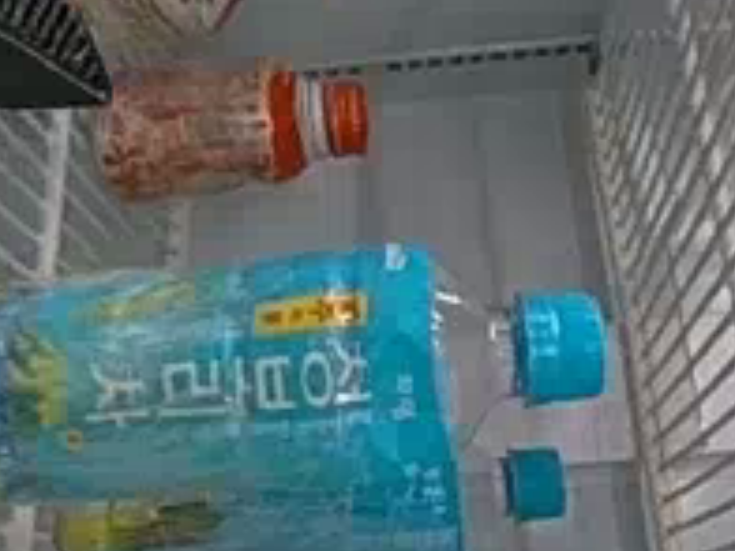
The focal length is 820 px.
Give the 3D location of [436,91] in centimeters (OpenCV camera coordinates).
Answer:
(4.8, -12.6, 56.9)

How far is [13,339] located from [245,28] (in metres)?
0.353

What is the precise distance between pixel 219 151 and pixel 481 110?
0.234 metres

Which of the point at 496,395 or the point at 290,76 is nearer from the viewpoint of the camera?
the point at 496,395

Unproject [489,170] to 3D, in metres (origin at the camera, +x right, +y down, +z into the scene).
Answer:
(0.083, -0.070, 0.554)

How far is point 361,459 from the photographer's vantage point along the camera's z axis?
0.207m

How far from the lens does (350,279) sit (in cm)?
21.2

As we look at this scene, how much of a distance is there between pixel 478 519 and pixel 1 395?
326 millimetres

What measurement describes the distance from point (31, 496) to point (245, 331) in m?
0.076

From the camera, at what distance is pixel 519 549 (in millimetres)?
461

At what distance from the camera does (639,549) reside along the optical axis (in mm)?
452

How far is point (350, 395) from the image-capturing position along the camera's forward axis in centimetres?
20.2

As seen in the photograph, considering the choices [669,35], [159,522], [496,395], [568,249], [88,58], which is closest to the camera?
[88,58]

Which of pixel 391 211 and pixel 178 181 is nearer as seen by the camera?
pixel 178 181

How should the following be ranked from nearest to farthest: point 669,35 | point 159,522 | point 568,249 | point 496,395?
point 496,395, point 159,522, point 669,35, point 568,249

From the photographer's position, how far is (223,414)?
0.204 meters

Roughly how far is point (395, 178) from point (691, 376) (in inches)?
9.83

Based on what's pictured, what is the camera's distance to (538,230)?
21.09 inches

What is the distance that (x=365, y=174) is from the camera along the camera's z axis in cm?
56.4

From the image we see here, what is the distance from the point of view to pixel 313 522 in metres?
0.316

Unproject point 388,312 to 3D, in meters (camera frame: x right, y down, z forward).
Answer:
(0.005, 0.010, 0.205)

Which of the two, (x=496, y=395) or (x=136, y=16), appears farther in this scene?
(x=136, y=16)

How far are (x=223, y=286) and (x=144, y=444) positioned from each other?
45 mm
